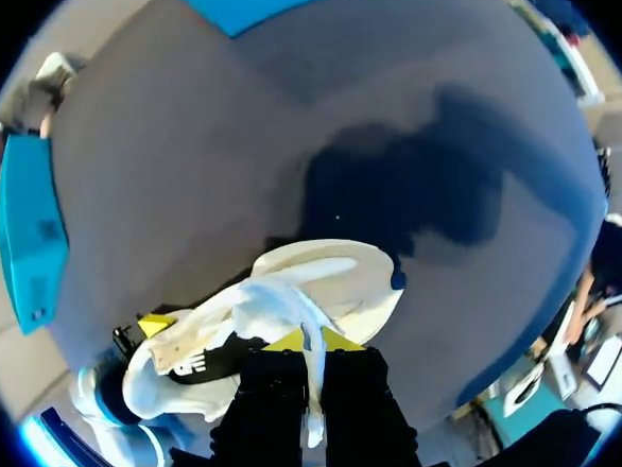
<question>Depth estimate for the point at (381,207), please. [cm]</question>
<answer>19.6cm</answer>
<question>Depth estimate for the point at (230,379), please. [cm]</question>
<answer>18.5cm</answer>
<question>Depth estimate for the point at (242,116), please. [cm]</question>
<answer>18.7cm</answer>
<question>Depth estimate for the point at (454,237), please. [cm]</question>
<answer>19.7cm</answer>
<question>Depth estimate for the point at (484,303), please. [cm]</question>
<answer>20.5cm</answer>
<question>Depth estimate for the point at (245,193), please. [cm]</question>
<answer>19.7cm</answer>
<question>Please determine how far apart the point at (381,207) and the point at (245,193) are. [cm]</question>
<answer>12.5cm</answer>
